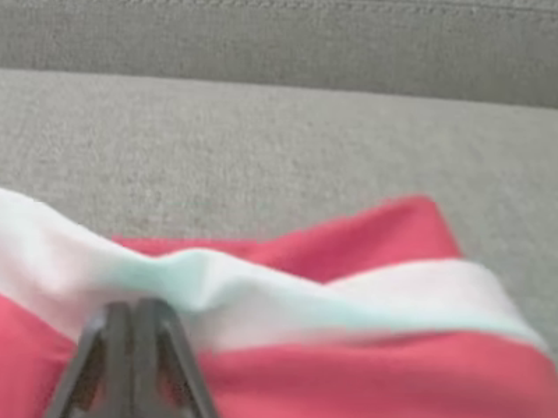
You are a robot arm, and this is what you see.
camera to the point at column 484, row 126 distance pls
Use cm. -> around 23.3 centimetres
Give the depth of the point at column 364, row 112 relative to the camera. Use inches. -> around 8.4 inches
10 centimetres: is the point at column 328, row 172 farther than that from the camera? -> yes
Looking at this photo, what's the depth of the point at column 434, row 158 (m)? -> around 0.201 metres
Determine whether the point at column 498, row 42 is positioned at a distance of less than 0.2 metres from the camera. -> no
